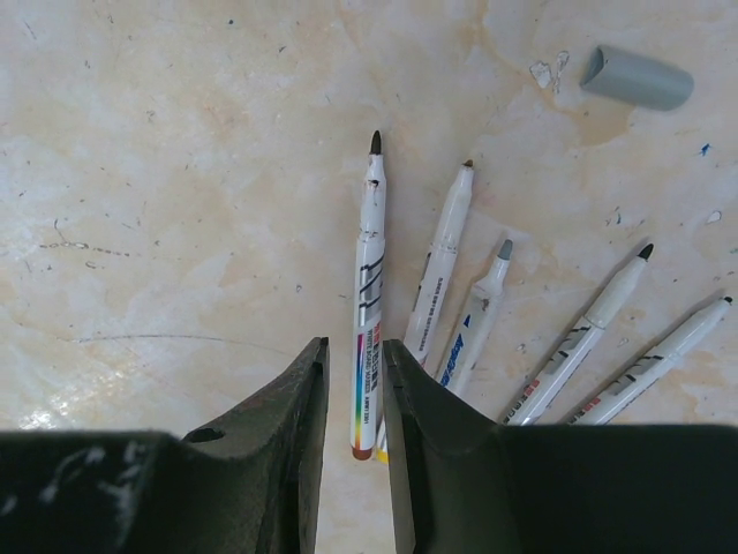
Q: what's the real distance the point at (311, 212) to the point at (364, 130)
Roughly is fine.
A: 3 cm
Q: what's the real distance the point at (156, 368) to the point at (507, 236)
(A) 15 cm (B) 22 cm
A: (A)
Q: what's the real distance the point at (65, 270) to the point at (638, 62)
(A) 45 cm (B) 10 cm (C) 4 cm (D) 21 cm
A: (D)
